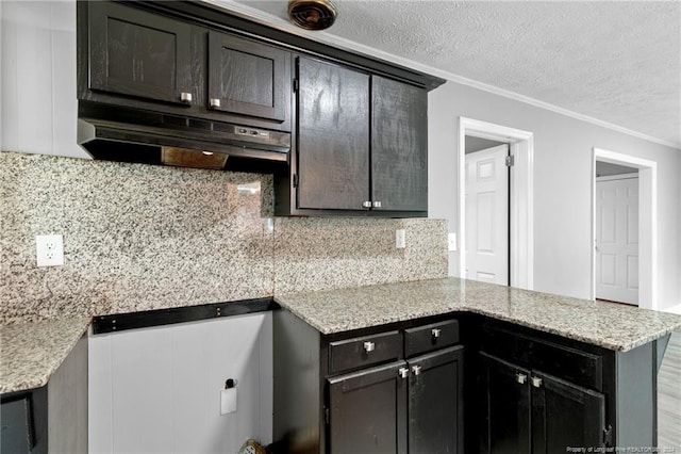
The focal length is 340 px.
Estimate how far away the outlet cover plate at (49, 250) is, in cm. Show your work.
Edge pixels: (49, 234), (49, 266)
Physical size ~ 13.3 cm
Apparent size = 266 - 234 = 32 px
Distance = focal length * physical size / apparent size = 340 * 13.3 / 32 = 141.3 cm
